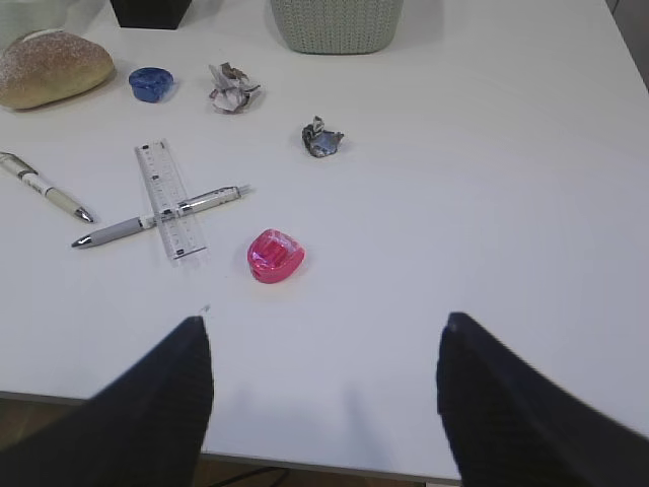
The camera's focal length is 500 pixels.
Okay so which is closer to the fingers, the pink pencil sharpener or the cream pen @ [46, 187]?
I'd say the pink pencil sharpener.

Does the TCP fall short of the grey pen @ [149, 220] after 20 inches along its heading? (yes/no)
no

How far should you strafe to line up with the grey pen @ [149, 220]? I need it in inches.
Probably 5.4 inches left.

